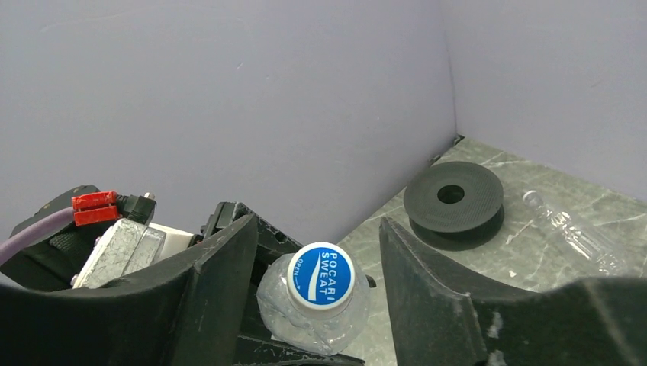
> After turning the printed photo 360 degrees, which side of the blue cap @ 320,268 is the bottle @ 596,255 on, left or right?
right
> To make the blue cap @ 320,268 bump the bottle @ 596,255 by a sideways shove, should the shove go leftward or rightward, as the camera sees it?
rightward
